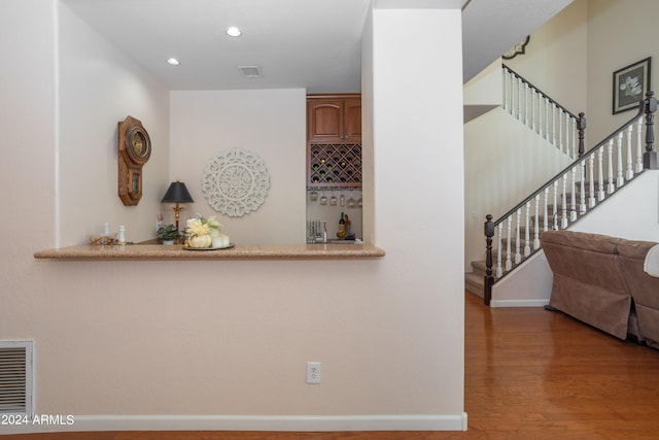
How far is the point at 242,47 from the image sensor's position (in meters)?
2.90

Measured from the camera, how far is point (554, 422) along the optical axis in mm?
2178

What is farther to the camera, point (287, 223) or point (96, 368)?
point (287, 223)

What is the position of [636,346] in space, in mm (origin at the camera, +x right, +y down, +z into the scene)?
(2759, 1137, 3309)

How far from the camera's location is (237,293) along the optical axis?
2121 millimetres

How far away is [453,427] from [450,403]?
13 centimetres

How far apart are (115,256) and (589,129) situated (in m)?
7.58

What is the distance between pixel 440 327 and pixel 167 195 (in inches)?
114

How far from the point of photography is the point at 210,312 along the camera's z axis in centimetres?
212

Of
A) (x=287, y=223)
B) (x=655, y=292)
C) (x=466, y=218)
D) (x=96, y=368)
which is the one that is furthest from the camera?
(x=466, y=218)

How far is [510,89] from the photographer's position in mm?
6203

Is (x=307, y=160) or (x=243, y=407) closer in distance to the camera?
(x=243, y=407)

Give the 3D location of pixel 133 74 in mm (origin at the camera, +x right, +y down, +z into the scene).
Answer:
(-1693, -1253, 3182)

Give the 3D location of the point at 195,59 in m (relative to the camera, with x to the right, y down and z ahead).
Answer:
(-1.14, -1.36, 3.13)

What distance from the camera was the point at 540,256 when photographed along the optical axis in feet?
15.4

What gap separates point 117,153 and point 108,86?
1.64 feet

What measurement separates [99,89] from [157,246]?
1325 millimetres

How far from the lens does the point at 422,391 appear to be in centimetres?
214

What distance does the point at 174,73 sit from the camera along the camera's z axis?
3492 mm

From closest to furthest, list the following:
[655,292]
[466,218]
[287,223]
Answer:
[655,292]
[287,223]
[466,218]

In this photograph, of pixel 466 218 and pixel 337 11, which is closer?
pixel 337 11

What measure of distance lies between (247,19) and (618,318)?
4064 millimetres

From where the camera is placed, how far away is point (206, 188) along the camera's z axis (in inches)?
160
